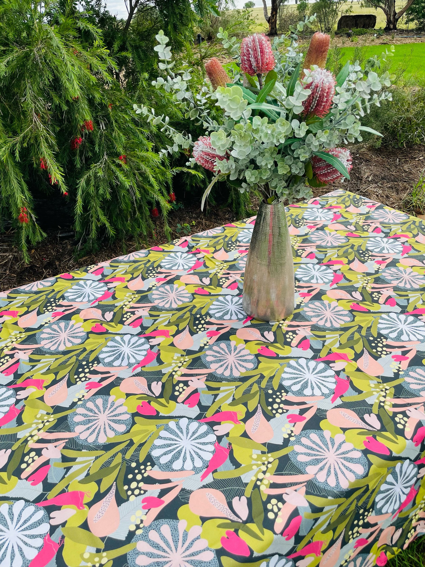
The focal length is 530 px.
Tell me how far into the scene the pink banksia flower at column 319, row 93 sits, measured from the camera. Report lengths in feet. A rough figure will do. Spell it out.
Three feet

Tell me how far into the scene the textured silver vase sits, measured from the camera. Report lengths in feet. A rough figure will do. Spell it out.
Four feet

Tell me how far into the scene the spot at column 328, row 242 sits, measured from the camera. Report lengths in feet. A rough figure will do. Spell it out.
Five feet

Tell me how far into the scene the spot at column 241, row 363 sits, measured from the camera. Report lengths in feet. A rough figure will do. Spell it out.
Four feet

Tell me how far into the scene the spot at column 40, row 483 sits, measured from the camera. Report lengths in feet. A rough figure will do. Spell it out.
Three feet

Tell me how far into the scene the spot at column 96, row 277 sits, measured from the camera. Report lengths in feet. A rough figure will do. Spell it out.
Five feet

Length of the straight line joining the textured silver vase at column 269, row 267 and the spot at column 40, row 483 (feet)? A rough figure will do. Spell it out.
Two feet

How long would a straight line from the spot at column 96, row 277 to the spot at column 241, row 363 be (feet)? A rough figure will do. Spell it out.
Two feet

